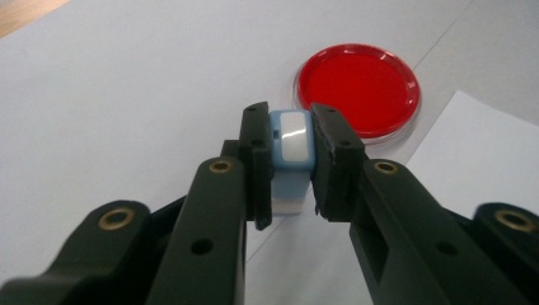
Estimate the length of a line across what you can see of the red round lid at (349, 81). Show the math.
Real span ≈ 7.5 cm
Edge pixels: (307, 60), (413, 114)
Apparent span = √((413 - 307)² + (114 - 60)²) = 119 px
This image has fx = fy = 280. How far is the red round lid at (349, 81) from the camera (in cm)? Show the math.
Depth = focal length × real span / apparent span = 280 × 7.5 / 119 = 17.6 cm
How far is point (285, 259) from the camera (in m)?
0.141
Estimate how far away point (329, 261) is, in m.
0.140
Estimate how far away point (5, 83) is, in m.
0.216
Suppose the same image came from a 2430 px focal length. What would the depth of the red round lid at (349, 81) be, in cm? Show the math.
Depth = focal length × real span / apparent span = 2430 × 7.5 / 119 = 153.2 cm
